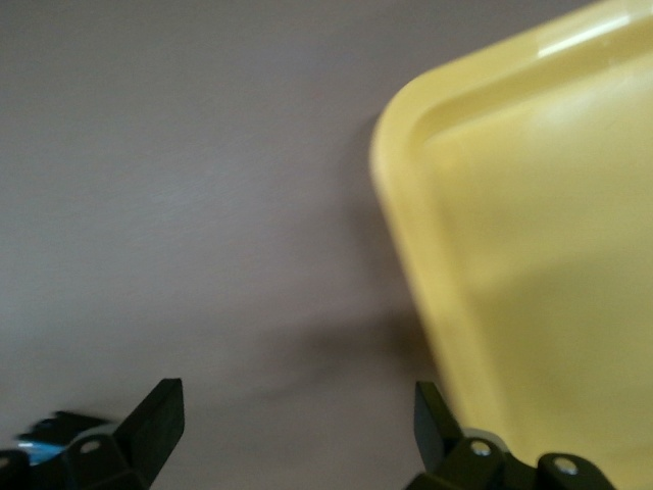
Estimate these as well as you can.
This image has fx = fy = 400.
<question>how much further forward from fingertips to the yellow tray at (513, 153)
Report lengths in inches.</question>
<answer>1.8in along the approach axis.</answer>
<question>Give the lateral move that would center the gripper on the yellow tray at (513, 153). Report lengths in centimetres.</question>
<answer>Around 10.5cm to the right.</answer>
